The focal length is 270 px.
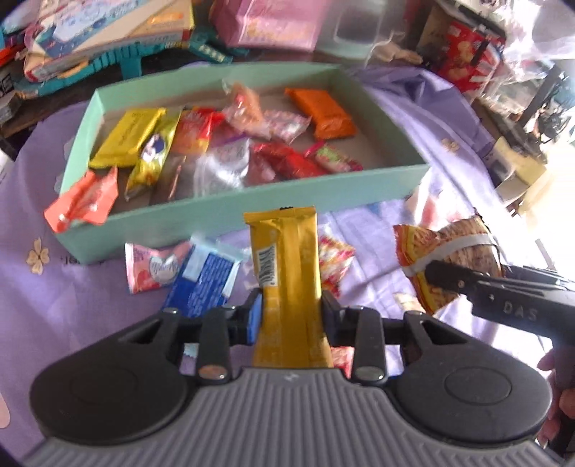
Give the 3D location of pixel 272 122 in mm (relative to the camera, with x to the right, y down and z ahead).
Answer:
(-21, -136, 317)

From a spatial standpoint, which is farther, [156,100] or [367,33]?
[367,33]

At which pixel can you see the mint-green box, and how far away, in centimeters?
(223, 212), 21.3 centimeters

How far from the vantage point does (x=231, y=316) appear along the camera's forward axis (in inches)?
3.98

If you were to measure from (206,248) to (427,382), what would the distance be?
0.19 m

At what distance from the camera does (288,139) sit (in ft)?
0.99

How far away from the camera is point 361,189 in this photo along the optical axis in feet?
0.85

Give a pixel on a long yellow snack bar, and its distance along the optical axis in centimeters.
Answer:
(287, 272), 13.9 centimeters

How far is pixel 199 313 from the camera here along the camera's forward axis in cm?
18.4

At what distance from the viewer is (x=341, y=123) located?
334 millimetres

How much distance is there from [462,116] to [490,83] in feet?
1.25

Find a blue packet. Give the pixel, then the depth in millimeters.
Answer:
[204, 283], 196 millimeters

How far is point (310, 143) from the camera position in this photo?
1.073ft

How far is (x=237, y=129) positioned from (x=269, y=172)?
75 mm

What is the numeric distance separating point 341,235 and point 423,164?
0.13m

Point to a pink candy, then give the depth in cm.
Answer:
(155, 268), 20.0 cm

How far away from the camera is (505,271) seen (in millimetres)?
161

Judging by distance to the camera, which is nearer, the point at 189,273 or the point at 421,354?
the point at 421,354

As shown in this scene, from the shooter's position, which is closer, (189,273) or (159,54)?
(189,273)

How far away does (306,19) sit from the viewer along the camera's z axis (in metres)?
0.42

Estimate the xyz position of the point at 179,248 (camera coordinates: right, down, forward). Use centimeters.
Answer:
(-9.4, 1.6, 21.3)
